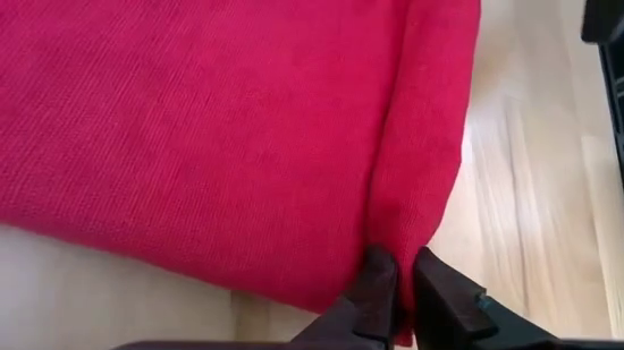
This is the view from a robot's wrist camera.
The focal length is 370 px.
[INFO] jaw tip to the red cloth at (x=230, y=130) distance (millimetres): 61
